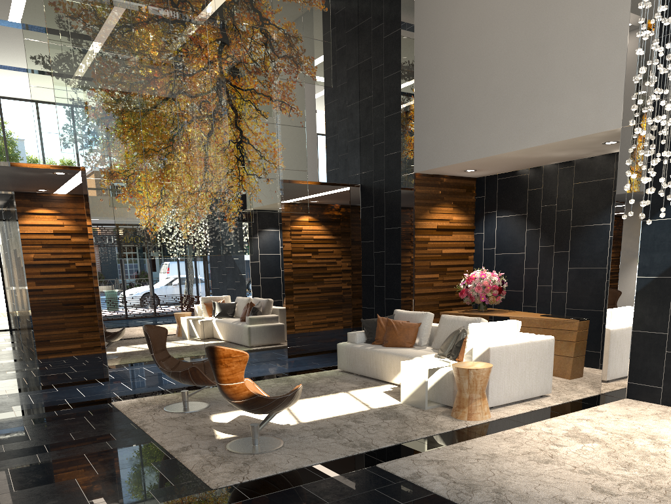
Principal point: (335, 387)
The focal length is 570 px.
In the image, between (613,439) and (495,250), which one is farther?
(495,250)

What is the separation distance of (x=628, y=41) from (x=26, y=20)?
22.0 feet

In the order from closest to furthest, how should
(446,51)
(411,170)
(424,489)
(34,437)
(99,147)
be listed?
(424,489), (34,437), (99,147), (446,51), (411,170)

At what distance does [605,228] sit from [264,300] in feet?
16.3

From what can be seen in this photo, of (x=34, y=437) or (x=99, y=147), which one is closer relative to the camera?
(x=34, y=437)

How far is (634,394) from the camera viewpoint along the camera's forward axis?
6.06m

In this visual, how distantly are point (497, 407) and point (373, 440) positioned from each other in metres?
1.70

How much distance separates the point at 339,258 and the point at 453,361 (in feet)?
24.2

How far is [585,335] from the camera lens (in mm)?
7183

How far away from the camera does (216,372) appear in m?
4.43

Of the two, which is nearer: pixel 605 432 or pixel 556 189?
pixel 605 432

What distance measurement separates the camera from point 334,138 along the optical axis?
912 cm

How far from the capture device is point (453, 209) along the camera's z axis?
895 centimetres

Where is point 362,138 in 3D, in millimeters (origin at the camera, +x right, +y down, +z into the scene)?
(438, -4117, 9325)

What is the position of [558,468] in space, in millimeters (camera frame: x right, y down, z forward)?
(1638, 593, 4149)

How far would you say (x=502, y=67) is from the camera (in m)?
6.88

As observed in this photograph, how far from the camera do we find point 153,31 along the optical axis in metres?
6.57

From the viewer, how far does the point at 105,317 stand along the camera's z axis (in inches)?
302

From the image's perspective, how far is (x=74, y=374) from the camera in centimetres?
843

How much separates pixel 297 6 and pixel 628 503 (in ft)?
24.1

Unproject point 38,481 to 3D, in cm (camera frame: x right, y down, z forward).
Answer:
(-221, 69, 419)

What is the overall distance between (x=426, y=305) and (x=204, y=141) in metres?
4.03

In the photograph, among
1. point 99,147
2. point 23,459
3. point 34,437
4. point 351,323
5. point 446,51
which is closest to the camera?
point 23,459
